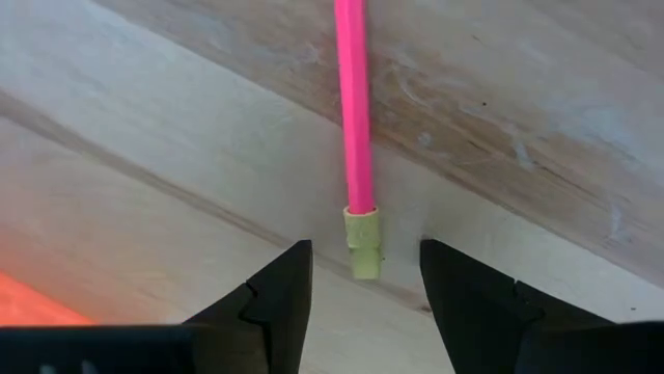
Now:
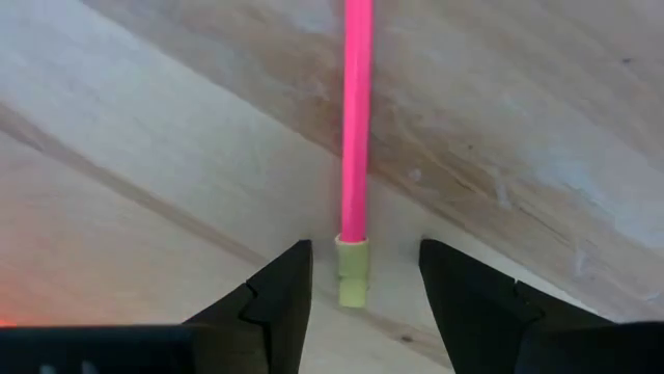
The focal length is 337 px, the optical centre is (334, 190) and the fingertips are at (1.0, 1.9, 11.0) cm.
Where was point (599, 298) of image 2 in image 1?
[639, 262]
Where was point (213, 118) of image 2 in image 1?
[211, 97]
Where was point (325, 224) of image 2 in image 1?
[334, 198]
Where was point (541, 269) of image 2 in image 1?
[570, 233]
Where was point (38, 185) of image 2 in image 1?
[64, 176]
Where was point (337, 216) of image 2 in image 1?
[344, 187]
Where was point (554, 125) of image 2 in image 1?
[582, 70]
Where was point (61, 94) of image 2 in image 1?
[67, 85]
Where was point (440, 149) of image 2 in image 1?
[449, 108]
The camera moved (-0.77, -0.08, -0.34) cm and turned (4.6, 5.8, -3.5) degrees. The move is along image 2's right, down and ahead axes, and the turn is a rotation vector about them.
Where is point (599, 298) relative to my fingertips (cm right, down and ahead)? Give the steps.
Match in image 1: (639, 262)
Lens distortion: small
Without the rotation = (639, 262) rotated by (-4.6, -5.8, 3.5) degrees = (582, 300)
Parallax in x = 582 - 599 = -17 px
Pixels from centre = 582 - 334 = 248 px
Depth = (focal length × move right - pixels from centre × move ahead) / parallax = (337 × (-0.77) - 248 × (-0.34)) / (-17) = (-259.49 - (-84.32)) / (-17) = -175.17 / (-17) = 10.3 cm
Right of the camera = (x - centre x) × depth / focal length = (599 - 334) × 10.3 / 337 = 8.1 cm
Down from the camera = (y - centre y) × depth / focal length = (298 - 190) × 10.3 / 337 = 3.3 cm
Offset = (right, down, depth) - fingertips = (8.1, 3.3, 10.3) - (1.0, 1.9, 11.0) = (7.1, 1.4, -0.7) cm
Is that point where the fingertips would close? no
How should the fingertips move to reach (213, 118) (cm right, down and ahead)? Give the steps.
Match in image 1: (211, 97)
Lens distortion: small
Without the rotation = (211, 97) rotated by (-4.6, -5.8, 3.5) degrees = (179, 114)
Parallax in x = 179 - 213 = -34 px
Pixels from centre = 179 - 334 = -155 px
Depth = (focal length × move right - pixels from centre × move ahead) / parallax = (337 × (-0.77) - (-155) × (-0.34)) / (-34) = (-259.49 - 52.7) / (-34) = -312.19 / (-34) = 9.2 cm
Right of the camera = (x - centre x) × depth / focal length = (213 - 334) × 9.2 / 337 = -3.3 cm
Down from the camera = (y - centre y) × depth / focal length = (118 - 190) × 9.2 / 337 = -2.0 cm
Offset = (right, down, depth) - fingertips = (-3.3, -2.0, 9.2) - (1.0, 1.9, 11.0) = (-4.3, -3.9, -1.8) cm
Is that point where the fingertips would close? no
